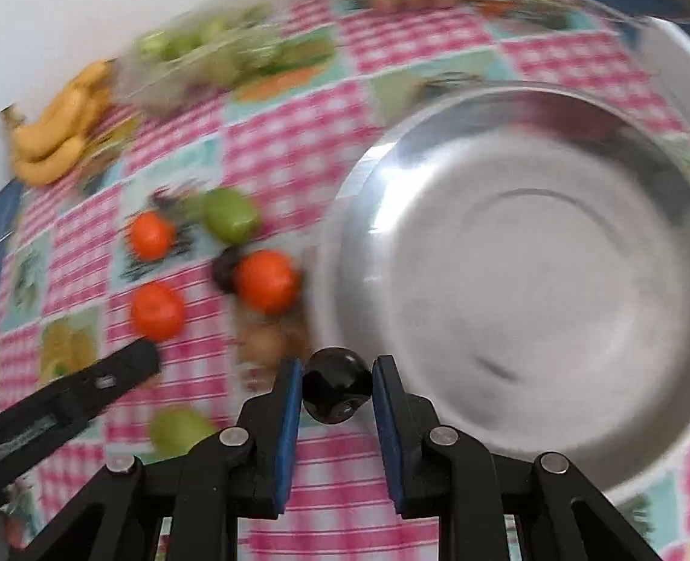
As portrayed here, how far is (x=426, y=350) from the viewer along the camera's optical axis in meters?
0.188

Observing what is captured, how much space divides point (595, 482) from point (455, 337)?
0.105 m

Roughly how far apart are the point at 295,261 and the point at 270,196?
0.191 ft

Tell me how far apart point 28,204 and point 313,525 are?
1.875 feet

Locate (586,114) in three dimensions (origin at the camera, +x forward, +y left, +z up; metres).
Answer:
(0.181, -0.154, 0.103)

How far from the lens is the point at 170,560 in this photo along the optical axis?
0.043 m

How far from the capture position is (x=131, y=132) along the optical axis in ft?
1.173

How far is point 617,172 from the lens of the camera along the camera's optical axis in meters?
0.181

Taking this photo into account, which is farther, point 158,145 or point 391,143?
point 158,145

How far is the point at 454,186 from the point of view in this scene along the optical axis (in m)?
0.215

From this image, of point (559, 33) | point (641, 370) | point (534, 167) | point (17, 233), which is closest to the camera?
point (641, 370)

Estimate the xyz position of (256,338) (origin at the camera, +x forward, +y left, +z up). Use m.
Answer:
(0.193, 0.047, -0.031)

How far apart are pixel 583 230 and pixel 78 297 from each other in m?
0.405

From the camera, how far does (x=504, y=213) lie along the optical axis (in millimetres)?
202

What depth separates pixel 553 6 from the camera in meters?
0.253

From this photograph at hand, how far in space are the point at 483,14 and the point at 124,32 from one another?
430 millimetres

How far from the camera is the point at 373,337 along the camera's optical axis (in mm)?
186

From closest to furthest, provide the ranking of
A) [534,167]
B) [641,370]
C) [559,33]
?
1. [641,370]
2. [534,167]
3. [559,33]

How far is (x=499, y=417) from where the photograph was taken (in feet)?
0.540

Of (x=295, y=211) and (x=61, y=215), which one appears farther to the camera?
(x=61, y=215)

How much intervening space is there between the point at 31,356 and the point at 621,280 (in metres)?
0.505

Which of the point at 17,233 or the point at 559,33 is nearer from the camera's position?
the point at 559,33

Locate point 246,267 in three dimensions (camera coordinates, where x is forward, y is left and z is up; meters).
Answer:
(0.199, 0.054, 0.007)
